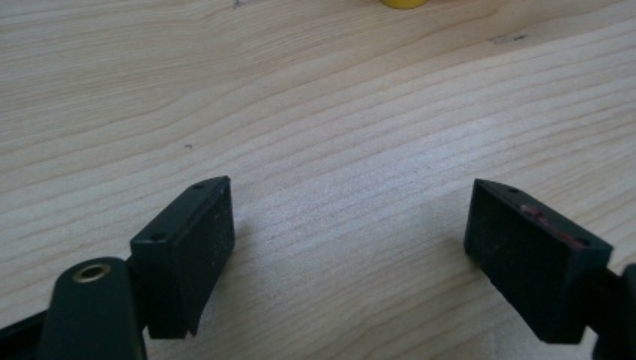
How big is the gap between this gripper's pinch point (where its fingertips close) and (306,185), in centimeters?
1.5

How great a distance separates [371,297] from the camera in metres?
0.095

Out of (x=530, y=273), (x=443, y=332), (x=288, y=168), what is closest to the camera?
(x=530, y=273)

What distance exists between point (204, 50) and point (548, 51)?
0.511 feet

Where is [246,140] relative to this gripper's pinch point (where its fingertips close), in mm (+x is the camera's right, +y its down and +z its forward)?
(-37, -21, 10)

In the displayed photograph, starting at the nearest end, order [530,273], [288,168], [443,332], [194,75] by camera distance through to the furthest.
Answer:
[530,273], [443,332], [288,168], [194,75]

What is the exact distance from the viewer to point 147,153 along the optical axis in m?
0.119

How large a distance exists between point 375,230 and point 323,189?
22 millimetres

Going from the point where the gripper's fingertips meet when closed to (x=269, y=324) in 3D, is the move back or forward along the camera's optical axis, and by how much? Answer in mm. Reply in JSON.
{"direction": "back", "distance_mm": 21}

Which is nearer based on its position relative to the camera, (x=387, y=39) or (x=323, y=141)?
(x=323, y=141)

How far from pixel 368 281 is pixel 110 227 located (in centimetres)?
8.5

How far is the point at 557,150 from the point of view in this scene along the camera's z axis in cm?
12.0

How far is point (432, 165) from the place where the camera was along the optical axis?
11.7 centimetres

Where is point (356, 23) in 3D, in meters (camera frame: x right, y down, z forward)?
(0.019, -0.075, 0.155)

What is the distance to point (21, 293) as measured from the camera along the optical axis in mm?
95

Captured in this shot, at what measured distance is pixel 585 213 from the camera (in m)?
0.108

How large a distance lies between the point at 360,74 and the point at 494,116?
5.6 centimetres

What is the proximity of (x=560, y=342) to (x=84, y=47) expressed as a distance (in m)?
0.197

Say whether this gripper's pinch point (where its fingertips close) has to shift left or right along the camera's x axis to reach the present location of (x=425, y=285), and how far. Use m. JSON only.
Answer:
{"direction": "right", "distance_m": 0.022}

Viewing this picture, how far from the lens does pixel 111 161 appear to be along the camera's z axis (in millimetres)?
117

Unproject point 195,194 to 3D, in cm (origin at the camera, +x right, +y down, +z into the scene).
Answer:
(-2.9, 0.4, 7.8)

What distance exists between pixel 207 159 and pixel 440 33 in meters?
0.120

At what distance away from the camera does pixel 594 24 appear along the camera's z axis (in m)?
0.155

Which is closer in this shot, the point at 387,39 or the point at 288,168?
the point at 288,168

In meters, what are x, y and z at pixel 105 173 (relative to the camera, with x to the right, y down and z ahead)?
(-0.075, -0.002, 0.115)

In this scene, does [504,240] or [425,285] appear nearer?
[504,240]

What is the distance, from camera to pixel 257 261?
3.94 inches
